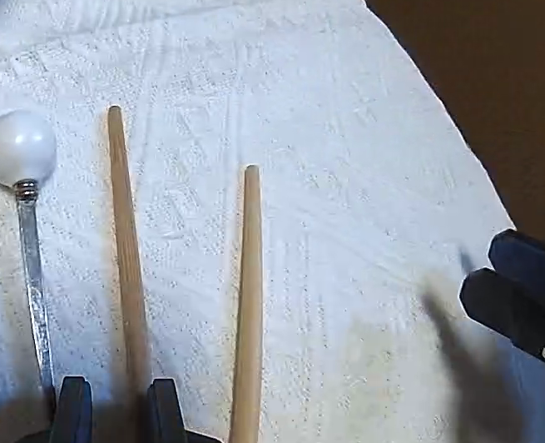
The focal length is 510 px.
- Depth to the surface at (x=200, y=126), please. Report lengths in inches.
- 6.9 in or so.
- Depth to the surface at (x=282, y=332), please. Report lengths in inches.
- 6.2 in or so.
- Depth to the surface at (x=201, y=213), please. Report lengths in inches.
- 6.4 in or so.
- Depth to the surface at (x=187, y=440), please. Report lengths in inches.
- 3.6 in or so.
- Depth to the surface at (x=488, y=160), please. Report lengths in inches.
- 28.2 in or so.
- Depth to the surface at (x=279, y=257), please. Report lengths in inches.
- 6.7 in or so.
